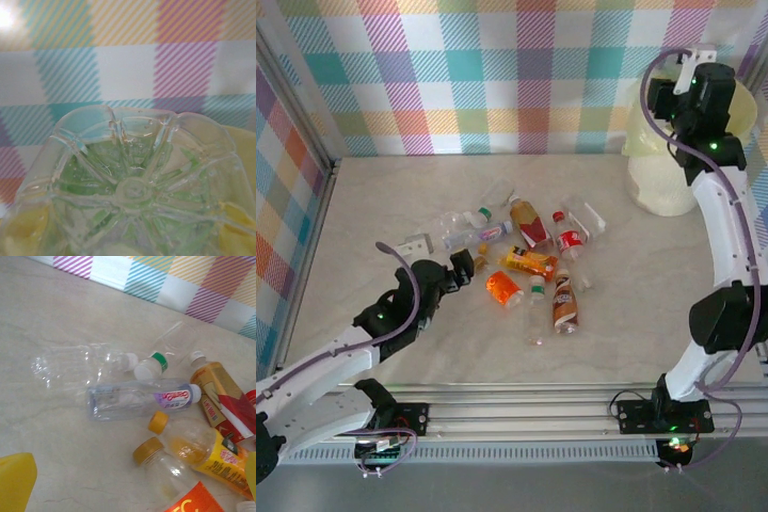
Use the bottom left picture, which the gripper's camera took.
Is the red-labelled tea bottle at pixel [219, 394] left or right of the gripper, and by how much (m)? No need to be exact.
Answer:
Probably 0.13 m right.
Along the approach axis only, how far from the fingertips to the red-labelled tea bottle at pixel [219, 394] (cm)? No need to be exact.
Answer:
Still 22 cm.
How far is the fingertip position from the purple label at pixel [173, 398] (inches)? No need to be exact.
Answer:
9 in.
